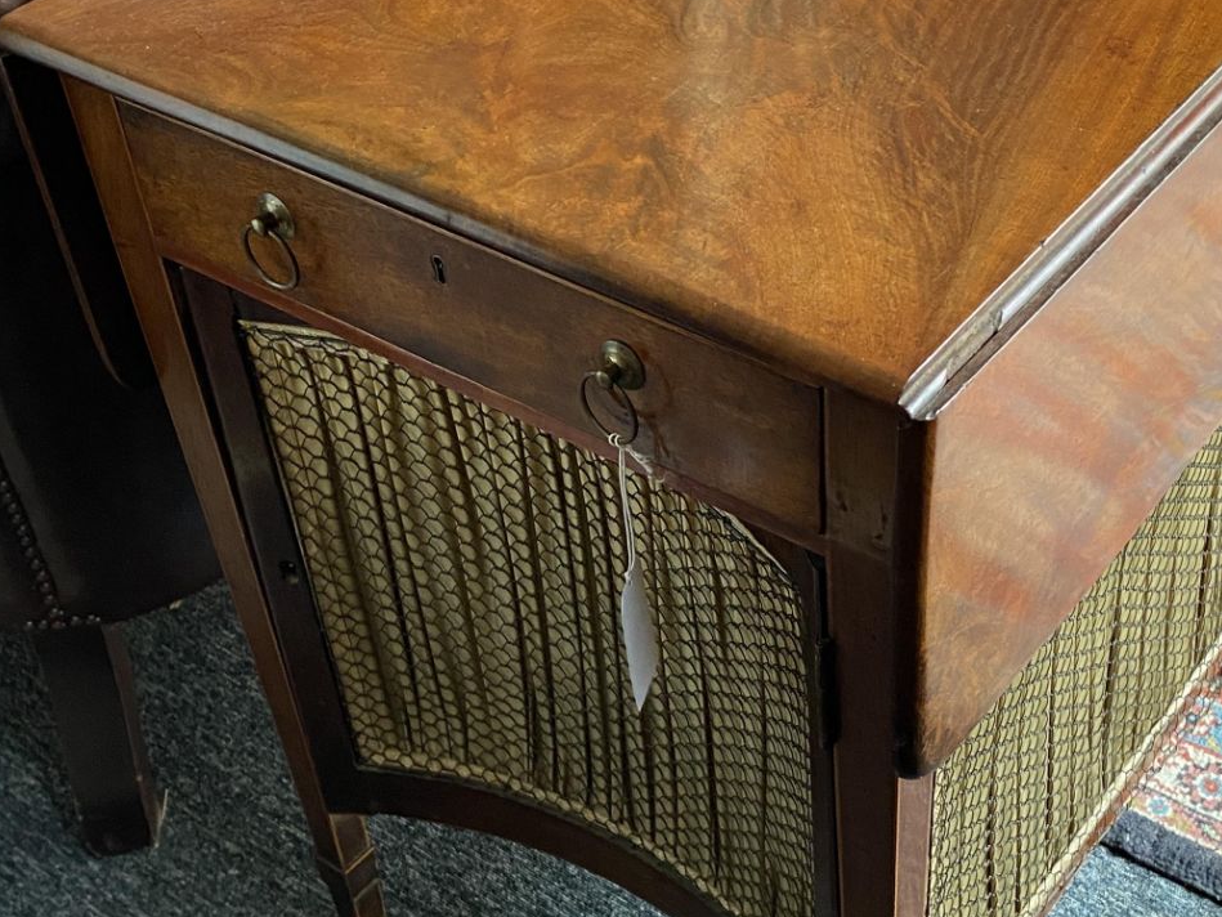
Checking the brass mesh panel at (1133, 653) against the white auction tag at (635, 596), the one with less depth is the white auction tag.
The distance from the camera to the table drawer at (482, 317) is 1.27 m.
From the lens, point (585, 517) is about 1.41 m away.
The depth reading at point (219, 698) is 2.07 m.
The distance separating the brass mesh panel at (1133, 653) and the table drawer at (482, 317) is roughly 0.53 m.
